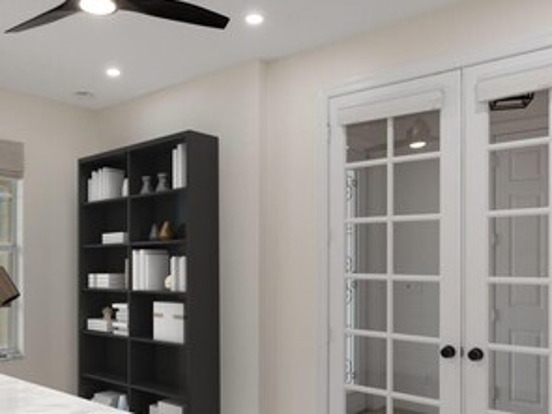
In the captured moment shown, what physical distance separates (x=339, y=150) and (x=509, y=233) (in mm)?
1073

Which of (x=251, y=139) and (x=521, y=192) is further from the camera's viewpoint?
(x=251, y=139)

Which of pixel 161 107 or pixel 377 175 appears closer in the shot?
pixel 377 175

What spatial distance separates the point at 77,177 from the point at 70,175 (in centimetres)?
7

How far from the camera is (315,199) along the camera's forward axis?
3516 millimetres

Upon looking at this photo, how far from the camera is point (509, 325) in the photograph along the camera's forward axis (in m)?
2.85

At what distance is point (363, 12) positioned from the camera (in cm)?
318

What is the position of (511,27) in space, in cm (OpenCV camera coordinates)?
(114, -87, 295)

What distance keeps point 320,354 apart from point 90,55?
2418 mm

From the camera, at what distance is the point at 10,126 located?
4.28 metres

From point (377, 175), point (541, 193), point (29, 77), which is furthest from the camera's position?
point (29, 77)

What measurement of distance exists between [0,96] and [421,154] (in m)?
3.18

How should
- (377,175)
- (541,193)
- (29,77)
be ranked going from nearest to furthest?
(541,193) → (377,175) → (29,77)

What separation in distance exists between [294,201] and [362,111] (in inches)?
27.1

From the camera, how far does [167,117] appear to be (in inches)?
171

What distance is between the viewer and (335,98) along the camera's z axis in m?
3.51

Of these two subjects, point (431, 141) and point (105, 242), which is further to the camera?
point (105, 242)

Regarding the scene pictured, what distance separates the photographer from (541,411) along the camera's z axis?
2.71m

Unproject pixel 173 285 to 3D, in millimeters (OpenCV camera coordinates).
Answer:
(-724, 553, 3796)

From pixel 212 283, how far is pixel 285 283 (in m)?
0.54

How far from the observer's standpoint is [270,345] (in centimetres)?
364

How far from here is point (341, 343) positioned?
3353mm

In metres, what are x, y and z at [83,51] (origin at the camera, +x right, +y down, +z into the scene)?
(-1.25, -0.99, 3.57)
